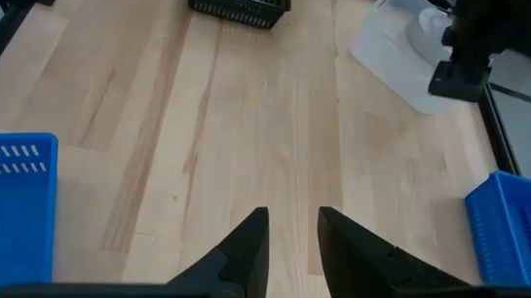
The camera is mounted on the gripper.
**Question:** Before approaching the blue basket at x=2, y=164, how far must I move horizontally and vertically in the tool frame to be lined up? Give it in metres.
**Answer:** 0.243 metres to the left, 0.041 metres down.

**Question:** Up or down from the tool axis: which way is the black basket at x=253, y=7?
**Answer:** Up.

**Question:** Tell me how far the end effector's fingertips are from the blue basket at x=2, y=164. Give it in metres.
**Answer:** 0.297 metres.

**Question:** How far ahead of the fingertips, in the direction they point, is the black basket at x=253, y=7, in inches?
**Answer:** 15.9 inches.

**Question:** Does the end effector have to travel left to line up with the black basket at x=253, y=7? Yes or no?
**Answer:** Yes.

